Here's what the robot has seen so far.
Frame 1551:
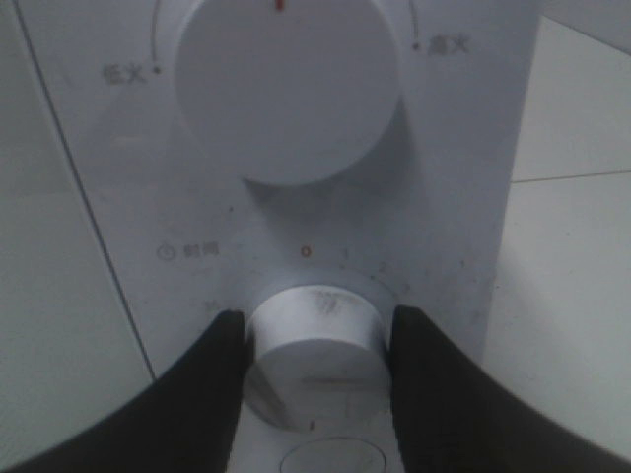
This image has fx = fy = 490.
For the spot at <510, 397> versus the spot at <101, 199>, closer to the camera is the spot at <510, 397>.
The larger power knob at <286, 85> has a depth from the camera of 7.8cm.
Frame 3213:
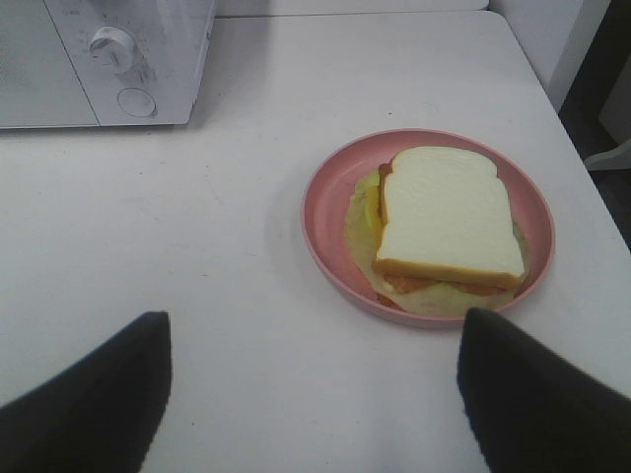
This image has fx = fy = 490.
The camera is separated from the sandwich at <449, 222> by 38.2cm.
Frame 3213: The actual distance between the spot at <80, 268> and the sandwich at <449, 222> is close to 30.9cm.
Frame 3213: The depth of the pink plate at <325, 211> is 44.3cm.
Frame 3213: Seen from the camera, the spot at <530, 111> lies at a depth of 54.6cm.
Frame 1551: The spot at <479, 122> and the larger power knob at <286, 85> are 4.5cm apart.
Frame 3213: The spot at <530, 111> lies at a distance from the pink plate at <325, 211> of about 27.3cm.
